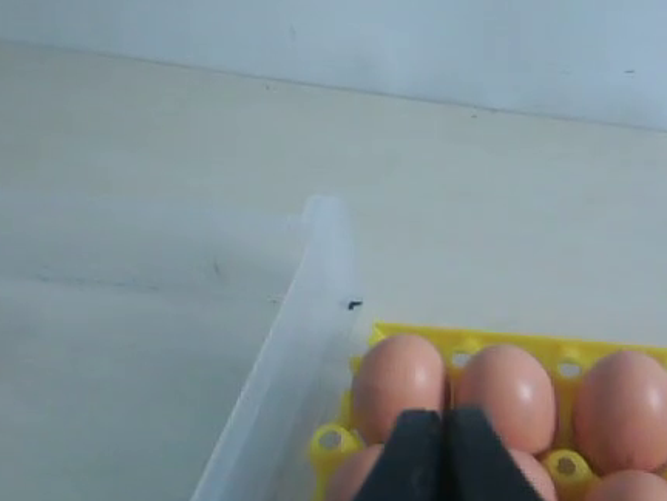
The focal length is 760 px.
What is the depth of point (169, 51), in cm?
60.9
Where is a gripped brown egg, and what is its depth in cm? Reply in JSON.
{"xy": [504, 382], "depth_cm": 29.5}
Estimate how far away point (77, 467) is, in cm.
36.1
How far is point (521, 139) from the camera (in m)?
0.531
